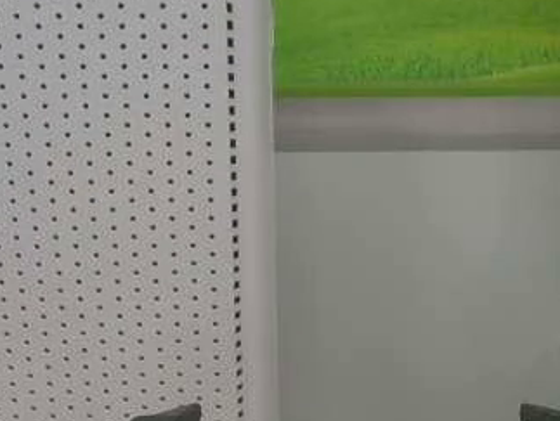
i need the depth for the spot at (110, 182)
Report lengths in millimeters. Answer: roughly 600 millimeters
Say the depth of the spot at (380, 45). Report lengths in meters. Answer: roughly 1.083 meters
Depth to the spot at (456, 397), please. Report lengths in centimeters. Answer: roughly 116.9 centimeters
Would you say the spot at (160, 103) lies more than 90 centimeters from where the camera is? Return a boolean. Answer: false
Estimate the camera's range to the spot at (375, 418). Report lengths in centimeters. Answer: roughly 118.2 centimeters
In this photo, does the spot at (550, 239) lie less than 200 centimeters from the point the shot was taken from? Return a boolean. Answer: true
